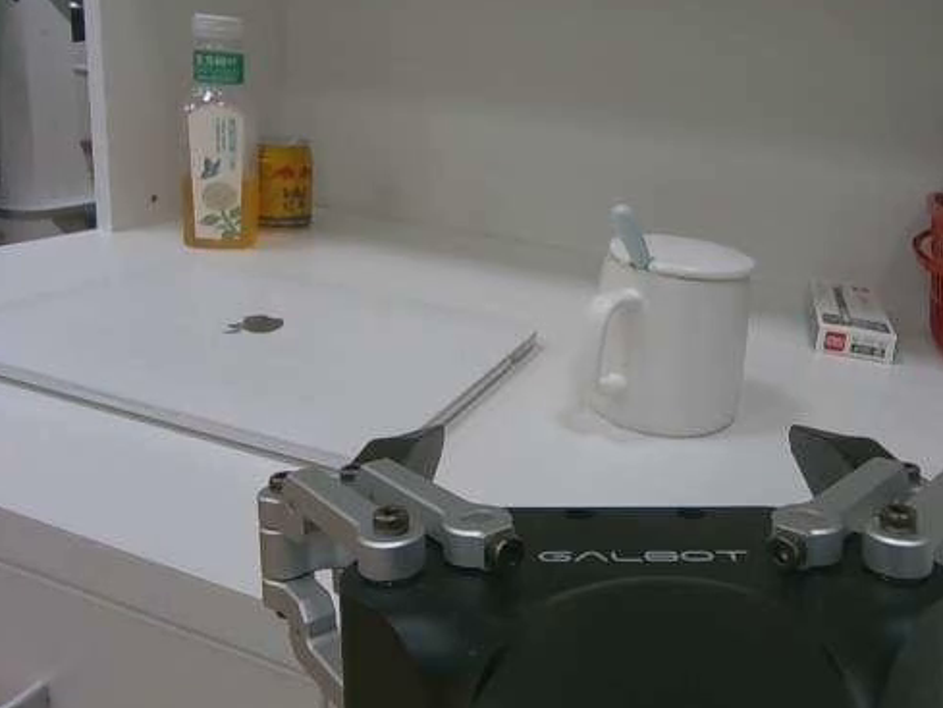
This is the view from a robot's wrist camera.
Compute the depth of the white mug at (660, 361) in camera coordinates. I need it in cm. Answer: 40.5 cm.
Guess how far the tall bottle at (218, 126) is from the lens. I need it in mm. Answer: 655 mm.
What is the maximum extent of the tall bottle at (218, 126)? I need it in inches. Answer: 7.9 in.
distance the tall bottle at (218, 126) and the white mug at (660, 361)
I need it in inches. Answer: 18.4 in.
